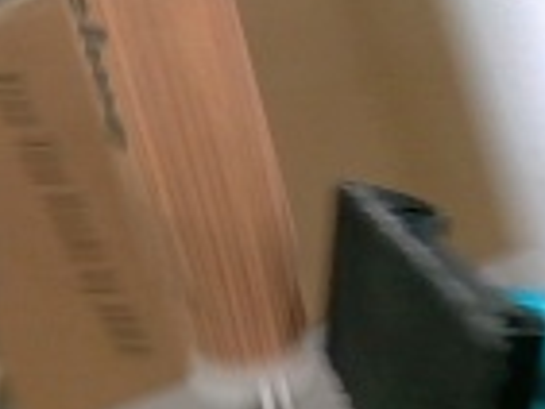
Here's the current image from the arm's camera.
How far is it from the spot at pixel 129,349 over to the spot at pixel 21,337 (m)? 0.246m
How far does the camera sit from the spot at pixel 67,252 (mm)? 1781mm
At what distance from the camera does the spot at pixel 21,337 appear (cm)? 180.8cm
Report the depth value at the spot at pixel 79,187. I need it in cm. 175.1cm
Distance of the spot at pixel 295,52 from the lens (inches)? 68.9in
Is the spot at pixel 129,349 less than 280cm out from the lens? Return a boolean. true
